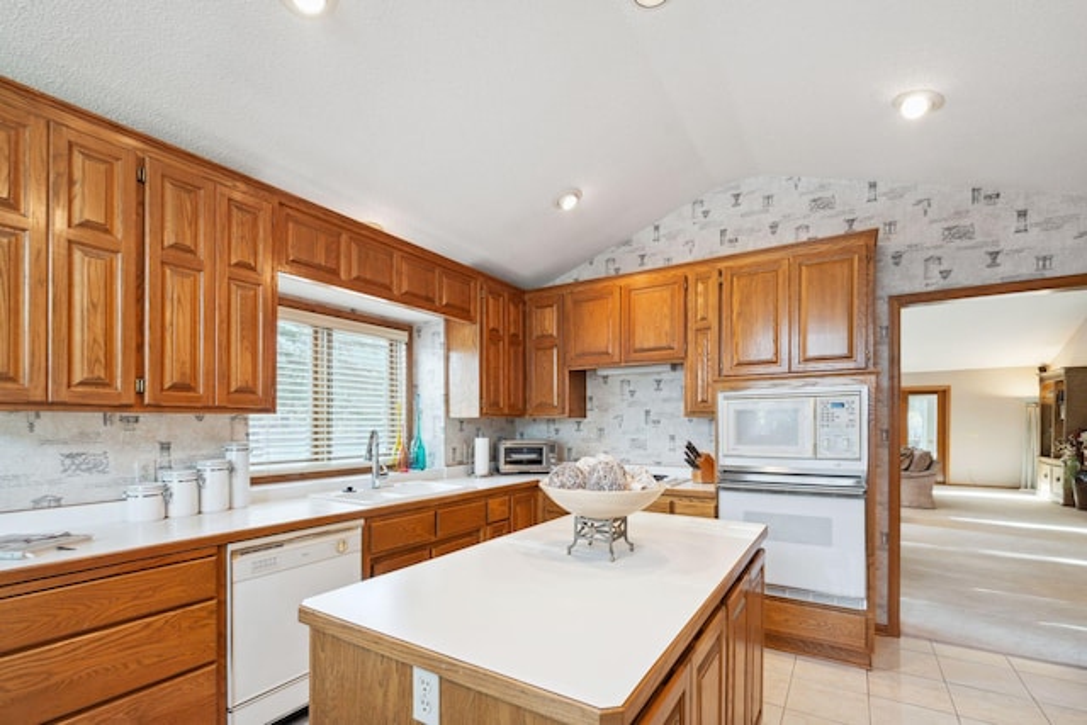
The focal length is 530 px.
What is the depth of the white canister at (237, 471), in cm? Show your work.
Opposite edges: (236, 442), (242, 508)
Physical size ≈ 31.9 cm
Size in pixels = √((242 - 236)² + (508 - 442)²) = 66 px
Distance = focal length · physical size / size in pixels = 530 · 31.9 / 66 = 256.2 cm
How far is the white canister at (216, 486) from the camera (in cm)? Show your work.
Opposite edges: (213, 459), (217, 512)
Physical size ≈ 24.6 cm
Size in pixels = √((217 - 213)² + (512 - 459)²) = 53 px
Distance = focal length · physical size / size in pixels = 530 · 24.6 / 53 = 246.0 cm
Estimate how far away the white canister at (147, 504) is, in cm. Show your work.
Opposite edges: (125, 502), (165, 502)
Physical size ≈ 17.2 cm
Size in pixels = 165 - 125 = 40 px
Distance = focal length · physical size / size in pixels = 530 · 17.2 / 40 = 227.9 cm
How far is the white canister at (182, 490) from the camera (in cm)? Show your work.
Opposite edges: (179, 468), (179, 518)
Physical size ≈ 21.7 cm
Size in pixels = 518 - 468 = 50 px
Distance = focal length · physical size / size in pixels = 530 · 21.7 / 50 = 230.0 cm
